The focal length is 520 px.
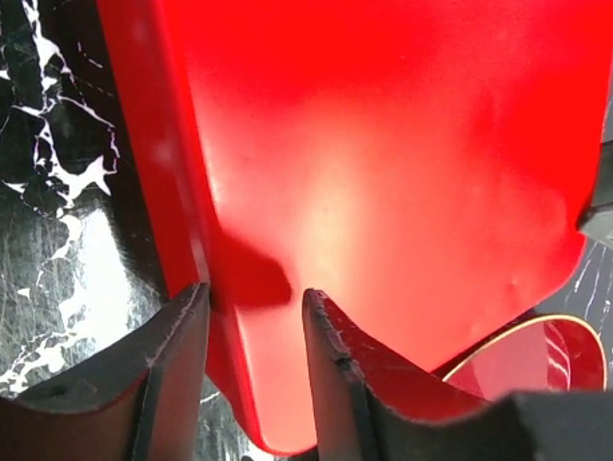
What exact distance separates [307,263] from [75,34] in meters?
0.106

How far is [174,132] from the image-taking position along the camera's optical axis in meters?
0.128

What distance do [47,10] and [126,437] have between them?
145mm

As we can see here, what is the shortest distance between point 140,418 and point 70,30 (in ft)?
0.454

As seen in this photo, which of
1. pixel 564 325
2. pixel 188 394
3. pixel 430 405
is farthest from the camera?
pixel 564 325

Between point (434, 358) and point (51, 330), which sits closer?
point (51, 330)

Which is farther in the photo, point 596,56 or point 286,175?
point 596,56

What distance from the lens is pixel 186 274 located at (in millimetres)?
165

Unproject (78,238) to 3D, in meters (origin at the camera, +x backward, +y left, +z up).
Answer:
(-0.184, 0.084, -0.003)

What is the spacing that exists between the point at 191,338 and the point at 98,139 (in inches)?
3.71

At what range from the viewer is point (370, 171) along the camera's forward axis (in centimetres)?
16.2

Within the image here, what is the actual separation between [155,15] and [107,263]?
0.108 m

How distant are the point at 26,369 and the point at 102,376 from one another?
0.446 feet

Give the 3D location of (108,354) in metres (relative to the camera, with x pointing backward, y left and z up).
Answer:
(-0.088, 0.034, -0.022)

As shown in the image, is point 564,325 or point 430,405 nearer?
point 430,405

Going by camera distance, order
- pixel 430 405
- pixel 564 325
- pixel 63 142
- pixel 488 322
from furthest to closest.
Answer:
pixel 564 325, pixel 488 322, pixel 63 142, pixel 430 405

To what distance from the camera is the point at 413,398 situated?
0.239 feet

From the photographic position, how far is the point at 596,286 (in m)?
0.444

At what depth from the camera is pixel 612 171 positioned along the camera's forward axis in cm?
27.3

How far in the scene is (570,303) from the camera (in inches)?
16.83

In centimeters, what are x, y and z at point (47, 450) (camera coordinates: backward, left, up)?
(-4.6, 2.4, -2.1)

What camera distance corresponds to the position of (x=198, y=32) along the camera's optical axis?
11.9 centimetres

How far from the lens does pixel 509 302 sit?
233mm
